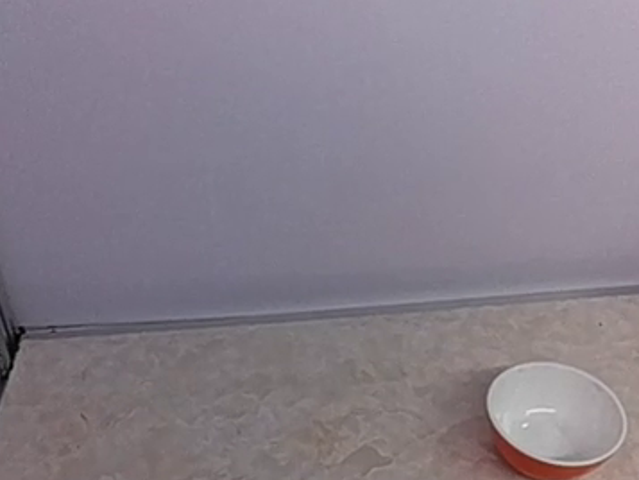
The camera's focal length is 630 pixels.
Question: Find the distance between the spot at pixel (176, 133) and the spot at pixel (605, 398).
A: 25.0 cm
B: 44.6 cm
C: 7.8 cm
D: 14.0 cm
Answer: B: 44.6 cm

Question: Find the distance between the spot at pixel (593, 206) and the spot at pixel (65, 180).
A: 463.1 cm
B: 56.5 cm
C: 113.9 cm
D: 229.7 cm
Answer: B: 56.5 cm

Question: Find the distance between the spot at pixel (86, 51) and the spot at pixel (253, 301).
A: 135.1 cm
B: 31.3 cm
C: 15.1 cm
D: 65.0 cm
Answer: B: 31.3 cm

